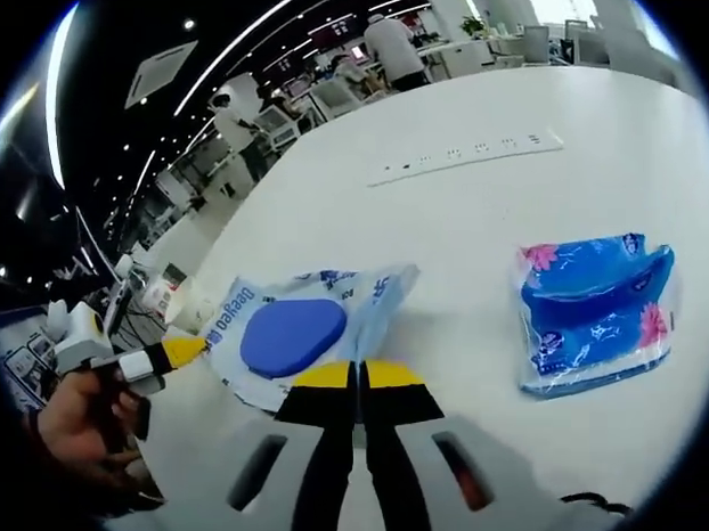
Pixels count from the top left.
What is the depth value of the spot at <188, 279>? Approximately 26.4 centimeters.
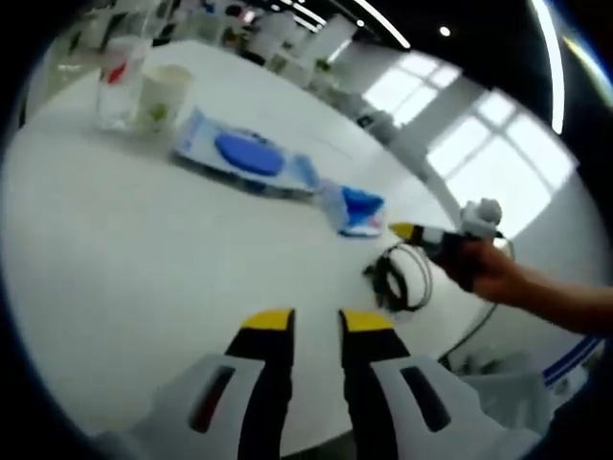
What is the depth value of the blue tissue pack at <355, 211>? Approximately 33.8 centimeters.
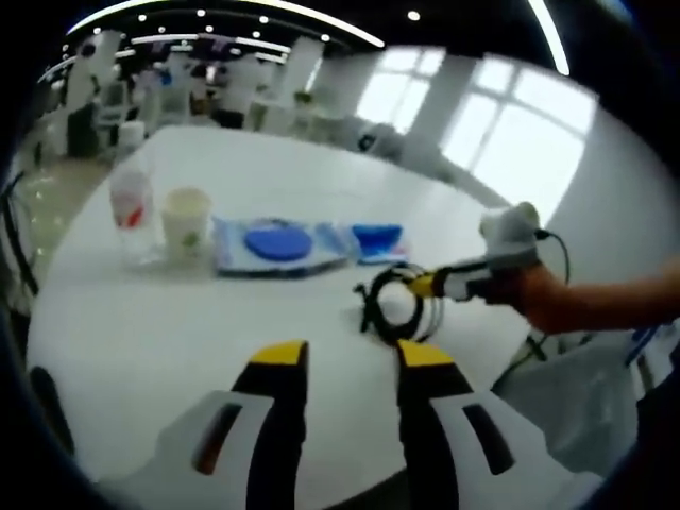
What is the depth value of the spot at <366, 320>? Approximately 28.0 centimeters.
